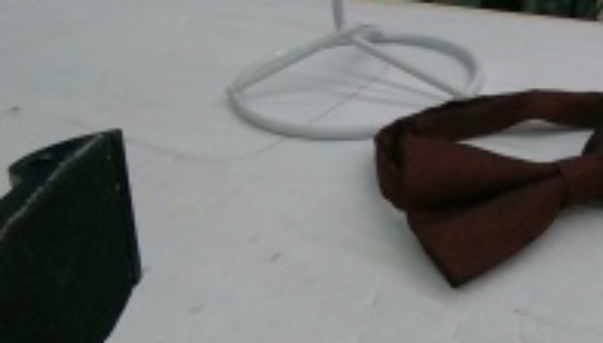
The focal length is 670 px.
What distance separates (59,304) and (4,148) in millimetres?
298

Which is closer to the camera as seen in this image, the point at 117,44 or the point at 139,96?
the point at 139,96

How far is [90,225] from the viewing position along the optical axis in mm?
83

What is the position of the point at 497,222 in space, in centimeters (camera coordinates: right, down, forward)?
(6.4, 1.7, 21.4)

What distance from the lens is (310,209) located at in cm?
26.0

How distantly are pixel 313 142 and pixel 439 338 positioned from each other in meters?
0.137

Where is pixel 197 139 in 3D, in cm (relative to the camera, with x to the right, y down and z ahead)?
(-4.9, -1.6, 32.9)

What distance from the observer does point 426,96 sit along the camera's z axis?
1.110 ft

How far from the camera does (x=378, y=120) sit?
0.320m

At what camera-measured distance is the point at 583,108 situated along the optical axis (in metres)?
0.281

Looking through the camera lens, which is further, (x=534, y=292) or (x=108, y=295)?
(x=534, y=292)

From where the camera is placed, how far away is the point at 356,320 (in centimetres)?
20.3

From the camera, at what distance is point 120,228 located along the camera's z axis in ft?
0.300

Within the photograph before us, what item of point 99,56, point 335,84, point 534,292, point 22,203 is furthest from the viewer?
point 99,56

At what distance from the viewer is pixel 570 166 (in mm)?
221

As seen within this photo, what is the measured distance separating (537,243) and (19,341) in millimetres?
187

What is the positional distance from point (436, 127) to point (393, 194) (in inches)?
2.19

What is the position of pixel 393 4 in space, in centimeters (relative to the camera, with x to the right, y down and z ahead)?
(7.0, -12.5, 48.9)

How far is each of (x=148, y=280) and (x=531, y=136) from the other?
16.9 centimetres

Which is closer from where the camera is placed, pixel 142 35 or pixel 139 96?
pixel 139 96

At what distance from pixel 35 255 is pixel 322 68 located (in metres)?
0.330

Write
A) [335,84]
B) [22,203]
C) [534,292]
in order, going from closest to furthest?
[22,203] → [534,292] → [335,84]

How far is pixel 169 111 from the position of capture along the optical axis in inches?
14.19
